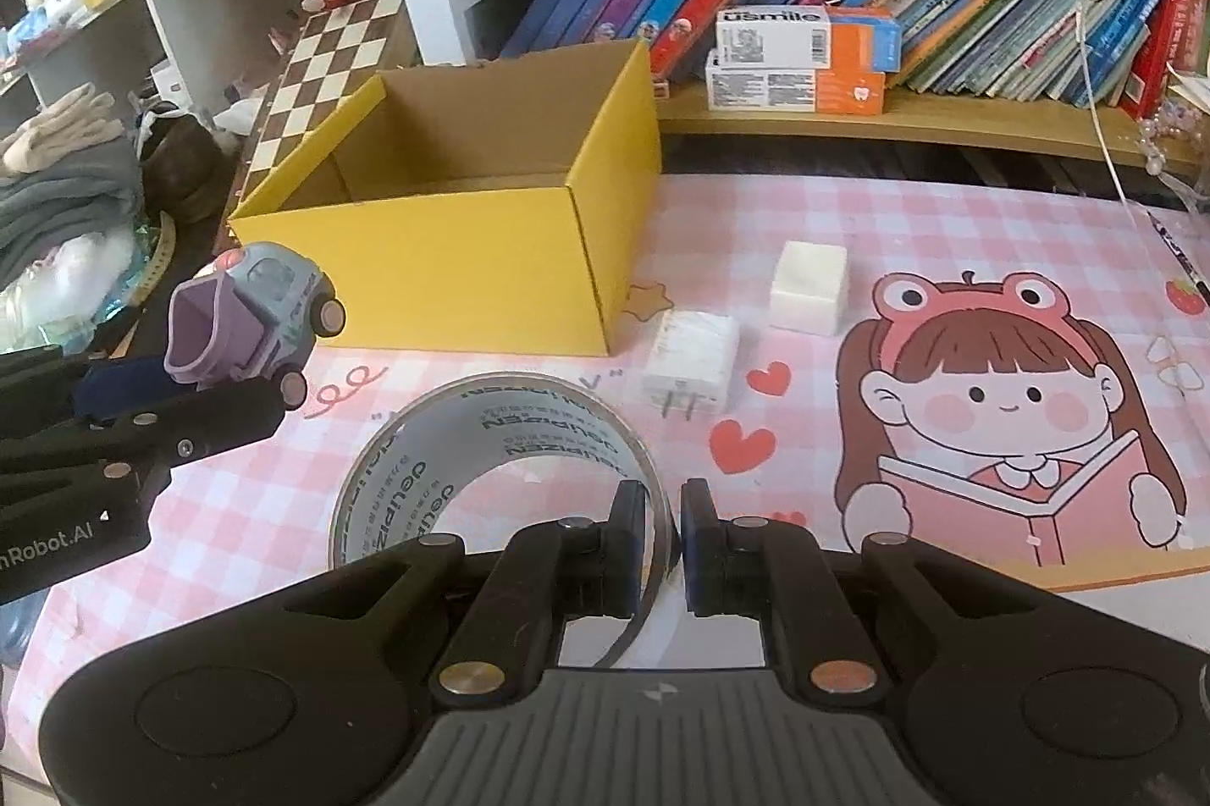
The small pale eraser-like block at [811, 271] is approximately 42 mm in width.
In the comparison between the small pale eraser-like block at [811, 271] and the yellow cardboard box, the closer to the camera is the yellow cardboard box.
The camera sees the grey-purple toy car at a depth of 161 mm.
